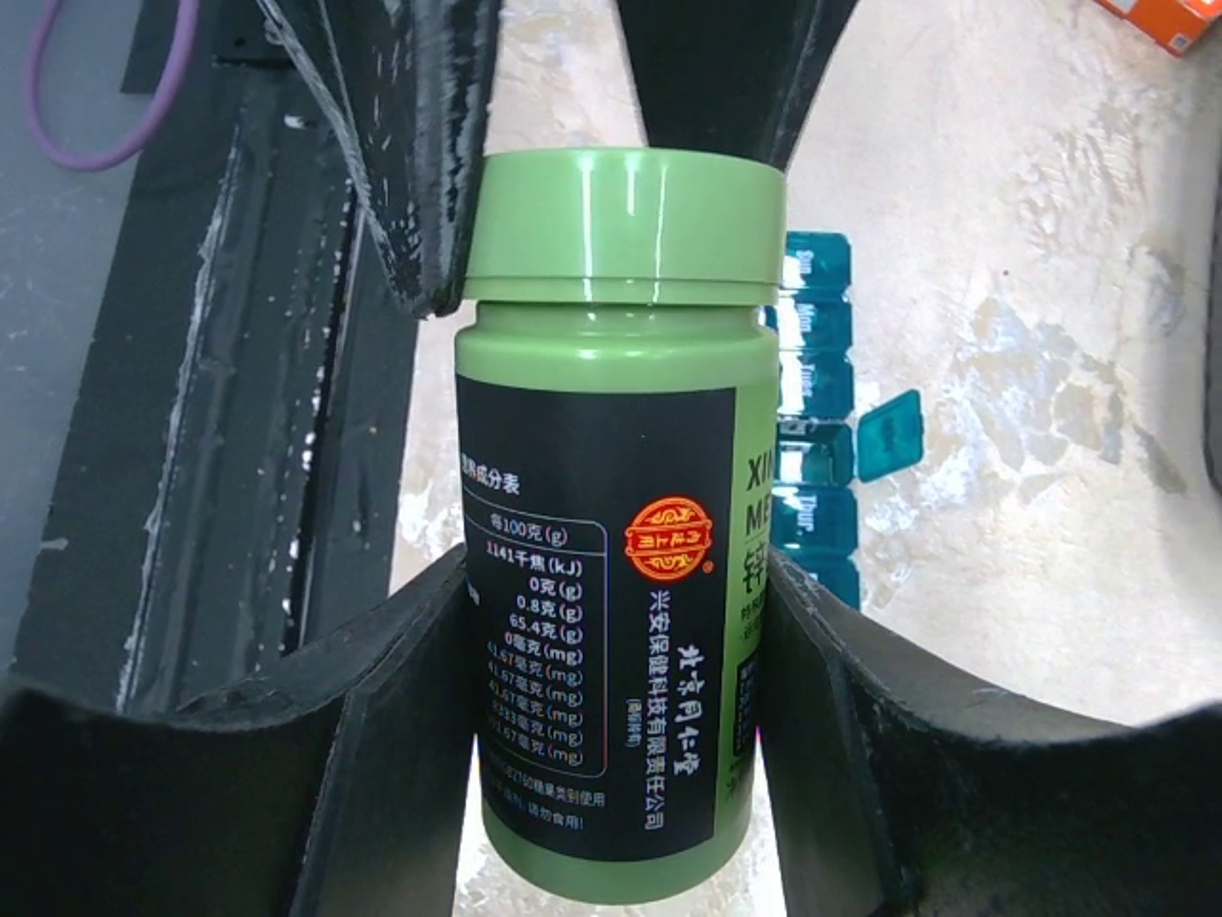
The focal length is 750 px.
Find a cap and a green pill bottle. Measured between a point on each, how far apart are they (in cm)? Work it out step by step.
Cap: pixel (669, 228), depth ≈ 9.1 cm
Green pill bottle: pixel (617, 354), depth ≈ 9.4 cm
Offset in the image plane ≈ 1.6 cm
Depth offset = 9.4 − 9.1 = 0.3 cm
Distance = √(offset in the image plane² + depth offset²) = √(1.6² + 0.3²) = 1.6 cm
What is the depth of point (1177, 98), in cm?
36.9
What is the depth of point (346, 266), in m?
0.36
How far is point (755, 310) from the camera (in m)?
0.10
